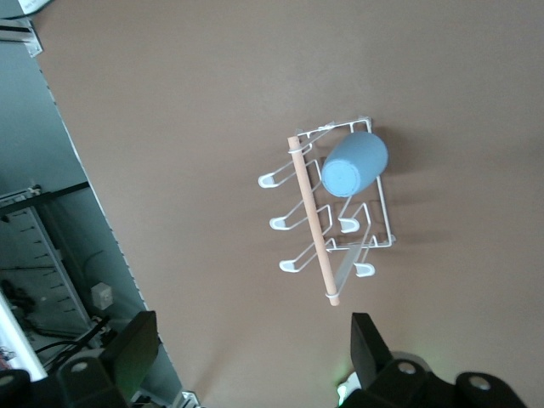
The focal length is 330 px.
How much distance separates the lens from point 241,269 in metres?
0.77

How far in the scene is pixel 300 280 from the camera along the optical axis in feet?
2.33

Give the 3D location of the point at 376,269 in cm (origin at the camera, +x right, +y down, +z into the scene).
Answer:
(19.5, 11.7, 62.6)

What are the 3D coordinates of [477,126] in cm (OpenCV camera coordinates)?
(29.4, -11.8, 47.4)

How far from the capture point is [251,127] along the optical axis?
62.7cm

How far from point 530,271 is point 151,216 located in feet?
2.57

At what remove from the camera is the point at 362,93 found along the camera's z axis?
523mm

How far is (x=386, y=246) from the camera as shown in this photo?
0.59 meters

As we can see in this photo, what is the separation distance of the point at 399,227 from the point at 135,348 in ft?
1.73

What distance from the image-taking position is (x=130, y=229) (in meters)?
0.88

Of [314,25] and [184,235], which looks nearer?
[314,25]

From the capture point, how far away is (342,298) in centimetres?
68.3

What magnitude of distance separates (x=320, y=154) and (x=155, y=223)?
0.48 metres

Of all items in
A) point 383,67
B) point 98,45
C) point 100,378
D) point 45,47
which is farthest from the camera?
point 45,47

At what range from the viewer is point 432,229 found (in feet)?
1.82

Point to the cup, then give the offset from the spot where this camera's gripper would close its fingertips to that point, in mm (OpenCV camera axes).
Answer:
(354,164), offset (110, -116, 244)

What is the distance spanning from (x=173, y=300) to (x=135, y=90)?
0.56 metres

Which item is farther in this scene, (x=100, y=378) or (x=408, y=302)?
(x=408, y=302)
